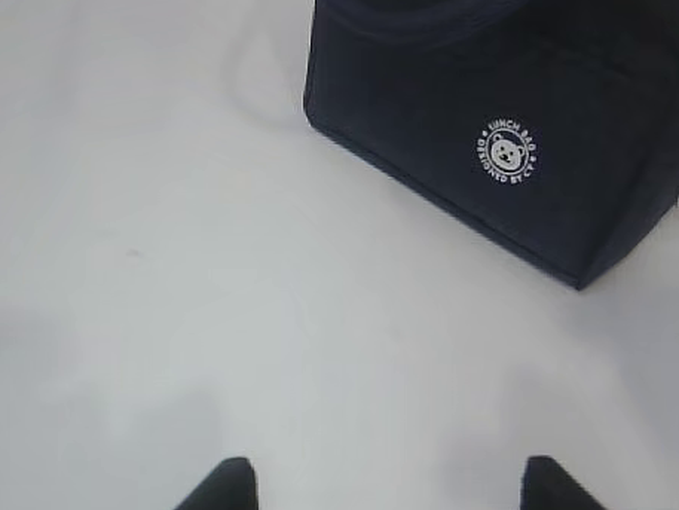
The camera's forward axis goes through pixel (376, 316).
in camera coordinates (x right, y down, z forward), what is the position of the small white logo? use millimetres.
(63, -82, 357)
